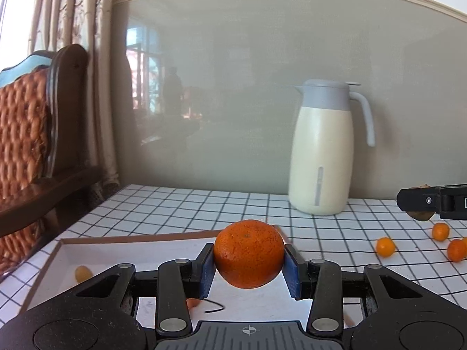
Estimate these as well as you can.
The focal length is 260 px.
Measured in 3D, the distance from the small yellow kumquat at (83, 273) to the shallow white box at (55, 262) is 2.1 inches.
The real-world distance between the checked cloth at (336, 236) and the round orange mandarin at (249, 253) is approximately 14.1 inches.
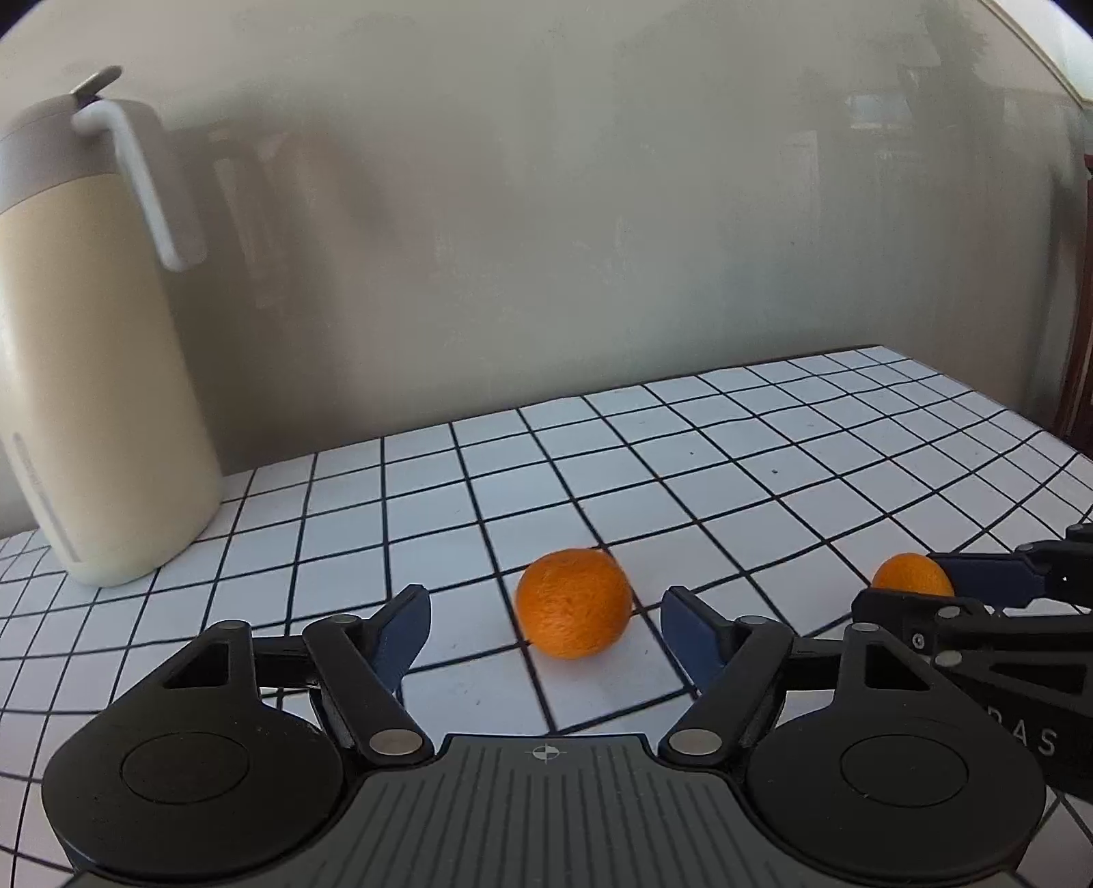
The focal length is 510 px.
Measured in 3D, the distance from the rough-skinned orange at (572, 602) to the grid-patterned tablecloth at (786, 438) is 7.8 inches.
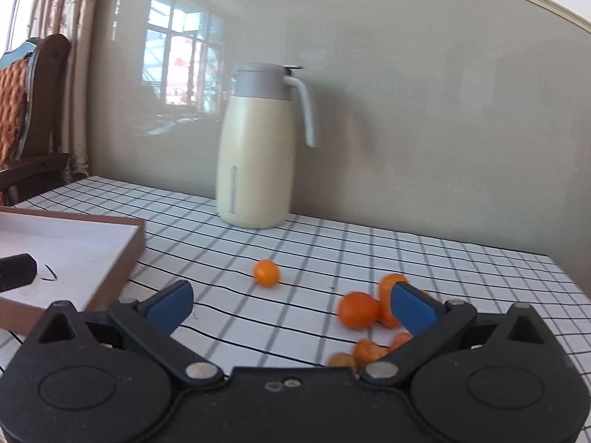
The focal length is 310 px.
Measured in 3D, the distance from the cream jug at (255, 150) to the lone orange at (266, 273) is 8.2 inches.
